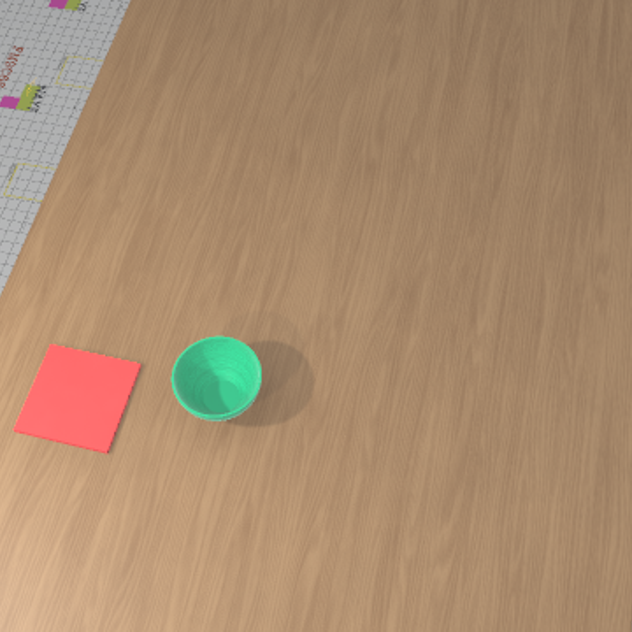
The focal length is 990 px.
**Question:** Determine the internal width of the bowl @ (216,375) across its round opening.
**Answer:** 3.4 inches

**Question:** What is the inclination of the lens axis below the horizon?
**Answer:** 59 degrees

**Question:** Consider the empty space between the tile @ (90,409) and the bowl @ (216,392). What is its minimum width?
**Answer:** 2.3 inches

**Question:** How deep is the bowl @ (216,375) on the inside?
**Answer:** 1.8 inches

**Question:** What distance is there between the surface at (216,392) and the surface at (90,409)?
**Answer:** 5.1 inches

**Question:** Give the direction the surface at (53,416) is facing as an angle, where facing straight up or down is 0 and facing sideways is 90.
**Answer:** 0 degrees

